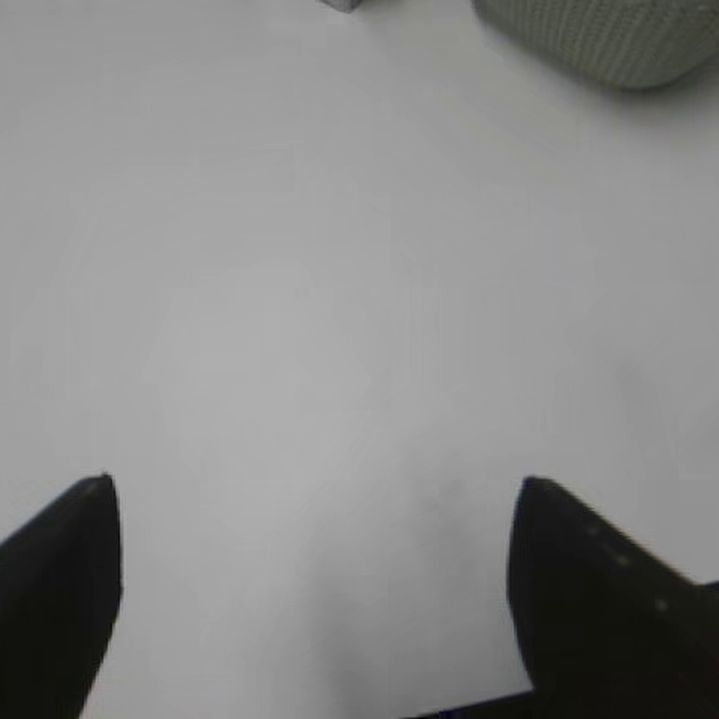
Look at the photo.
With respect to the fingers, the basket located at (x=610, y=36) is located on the right.
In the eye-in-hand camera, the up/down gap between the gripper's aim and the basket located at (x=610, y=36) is 7.8 centimetres up.
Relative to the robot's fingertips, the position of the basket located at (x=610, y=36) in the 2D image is higher.
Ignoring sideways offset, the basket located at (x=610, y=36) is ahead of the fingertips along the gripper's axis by 27.4 centimetres.
